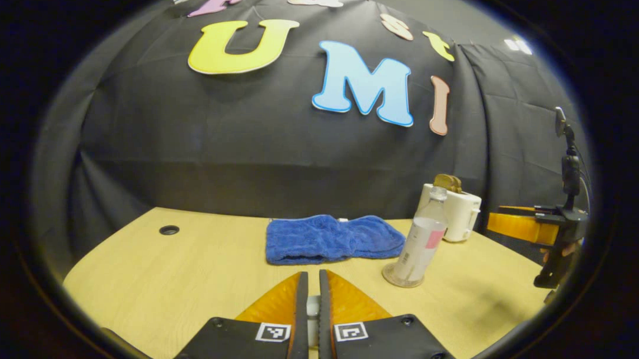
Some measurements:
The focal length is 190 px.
Seen from the camera, the point at (282, 296) lies at a depth of 0.090 m.
Seen from the camera, the point at (382, 144) lies at a depth of 0.620 m.
Seen from the camera, the bottle at (420, 243) lies at a depth of 0.273 m.
